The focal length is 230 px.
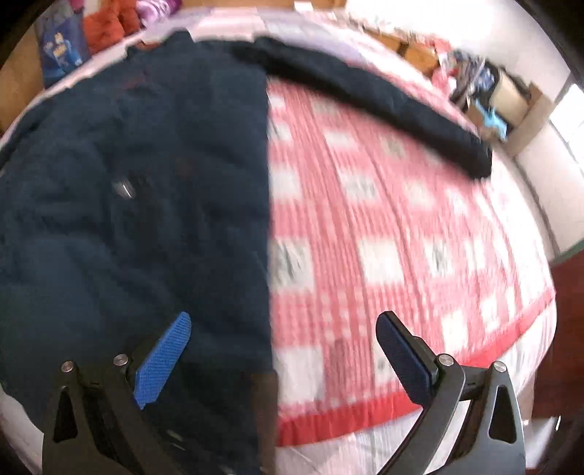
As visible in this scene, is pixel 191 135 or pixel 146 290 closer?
pixel 146 290

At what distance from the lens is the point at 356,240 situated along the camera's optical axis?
0.17 m

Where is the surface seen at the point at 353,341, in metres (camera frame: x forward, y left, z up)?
(0.141, -0.047, -0.066)

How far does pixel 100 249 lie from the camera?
12.8cm

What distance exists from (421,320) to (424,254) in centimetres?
6.1

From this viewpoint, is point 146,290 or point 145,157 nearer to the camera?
point 146,290

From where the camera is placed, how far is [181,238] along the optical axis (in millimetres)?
146

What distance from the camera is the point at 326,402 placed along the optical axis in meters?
0.12

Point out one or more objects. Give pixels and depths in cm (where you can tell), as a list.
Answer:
- dark navy jacket (138, 190): 15.1 cm
- red-and-white checked blanket (383, 234): 18.0 cm
- bed (383, 434)

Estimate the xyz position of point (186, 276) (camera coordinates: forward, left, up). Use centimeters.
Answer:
(13.8, 6.7, -1.9)

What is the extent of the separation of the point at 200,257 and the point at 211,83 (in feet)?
0.74

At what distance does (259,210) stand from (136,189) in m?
0.11

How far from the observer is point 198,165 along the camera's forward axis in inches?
6.54

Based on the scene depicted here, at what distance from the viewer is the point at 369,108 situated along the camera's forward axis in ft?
0.89

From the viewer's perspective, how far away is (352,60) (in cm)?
40.4

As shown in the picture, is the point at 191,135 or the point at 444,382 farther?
the point at 191,135

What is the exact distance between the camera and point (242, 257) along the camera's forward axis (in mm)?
149

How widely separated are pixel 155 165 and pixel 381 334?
21.2cm
